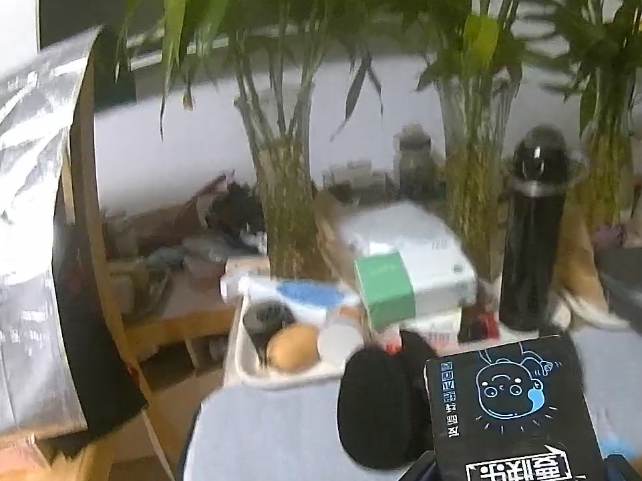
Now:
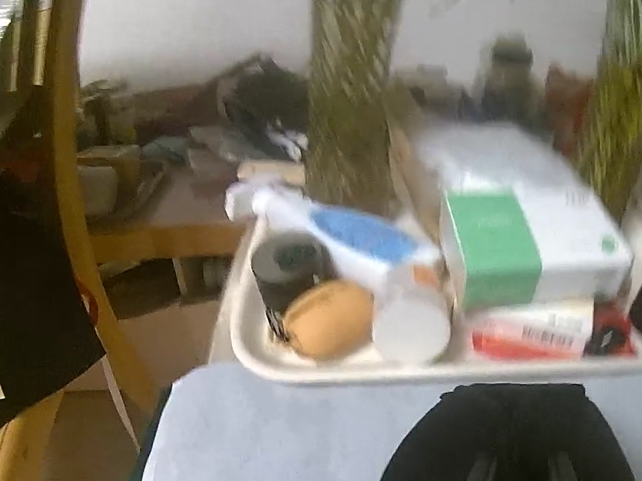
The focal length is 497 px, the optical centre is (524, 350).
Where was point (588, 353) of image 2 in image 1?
[462, 342]
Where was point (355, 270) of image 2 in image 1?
[306, 316]
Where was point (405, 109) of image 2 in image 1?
[328, 207]
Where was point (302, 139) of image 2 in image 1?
[265, 239]
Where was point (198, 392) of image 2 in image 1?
[218, 406]
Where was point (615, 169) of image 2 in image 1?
[475, 216]
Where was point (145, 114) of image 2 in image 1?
[143, 233]
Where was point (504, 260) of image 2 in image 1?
[389, 292]
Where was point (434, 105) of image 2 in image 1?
[360, 194]
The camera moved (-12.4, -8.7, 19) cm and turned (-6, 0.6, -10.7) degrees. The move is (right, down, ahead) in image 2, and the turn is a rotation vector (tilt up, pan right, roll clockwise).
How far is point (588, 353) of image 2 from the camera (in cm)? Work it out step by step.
Same point in image 1: (462, 342)
Lens distortion: small
Without the rotation = (462, 342) rotated by (6, -0.6, 10.7) degrees = (464, 278)
Shift in x = 464 - 588 = -124 px
Pixels from centre = 464 - 524 = -60 px
Depth = (focal length * move right - pixels from centre * move ahead) / shift = (497 * (-12.4) - (-60) * 19) / (-124) = (-6162.8 - (-1140)) / (-124) = -5022.8 / (-124) = 40.5 cm
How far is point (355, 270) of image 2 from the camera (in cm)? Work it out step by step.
Same point in image 1: (306, 316)
Lens distortion: too large to triangulate
Depth ~ 37.1 cm
